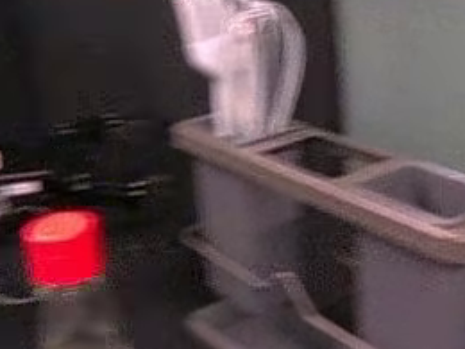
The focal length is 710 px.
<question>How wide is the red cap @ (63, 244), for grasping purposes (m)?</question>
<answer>0.034 metres</answer>
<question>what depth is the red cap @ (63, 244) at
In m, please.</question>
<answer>0.302 metres</answer>
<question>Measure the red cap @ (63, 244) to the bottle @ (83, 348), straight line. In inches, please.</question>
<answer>2.2 inches</answer>
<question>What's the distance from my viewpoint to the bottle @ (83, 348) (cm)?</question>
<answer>32.4 centimetres</answer>
